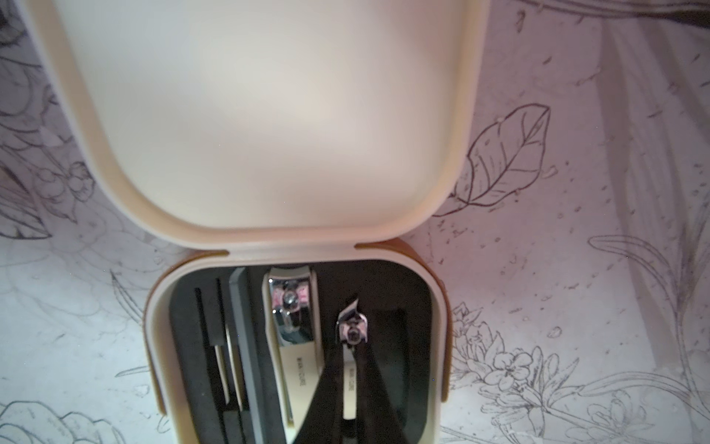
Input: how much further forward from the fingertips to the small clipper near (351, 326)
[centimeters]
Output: 0.5 cm
